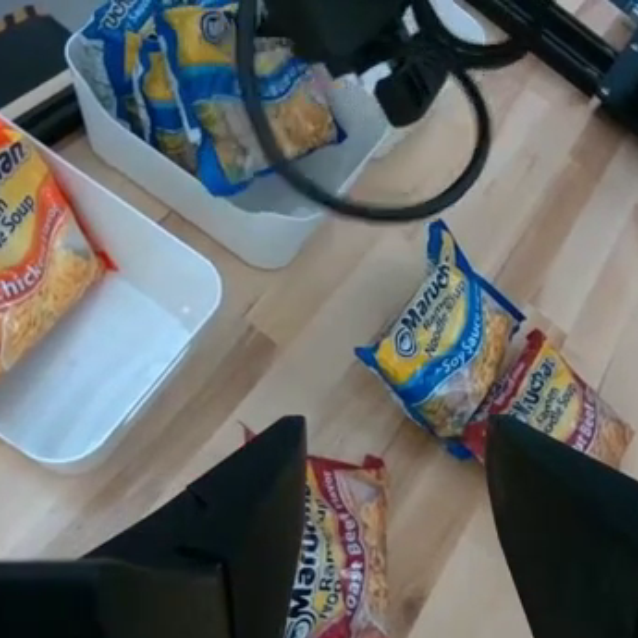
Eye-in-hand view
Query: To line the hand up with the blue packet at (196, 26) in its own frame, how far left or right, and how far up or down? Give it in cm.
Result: left by 9.8 centimetres; up by 11.0 centimetres
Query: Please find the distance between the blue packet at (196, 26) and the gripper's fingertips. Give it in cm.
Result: 34.0 centimetres
